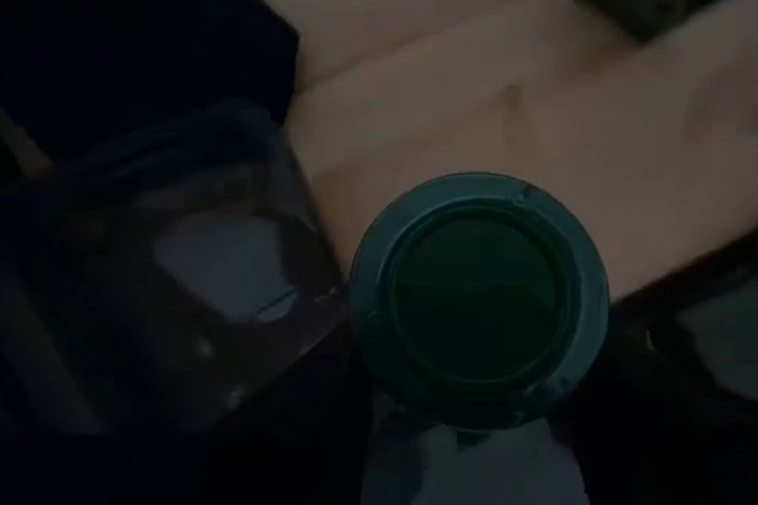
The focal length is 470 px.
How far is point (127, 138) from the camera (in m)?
0.196
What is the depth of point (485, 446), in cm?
30.5
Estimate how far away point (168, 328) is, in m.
0.236
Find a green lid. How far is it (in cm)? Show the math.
Pixel: (479, 300)
Endpoints: (387, 209), (570, 392)
Size in pixels = sqrt((570 - 387)^2 + (392 - 209)^2) = 259 px
True size ≈ 4.5 cm
Depth = focal length * true size / size in pixels = 470 * 4.5 / 259 = 8.2 cm
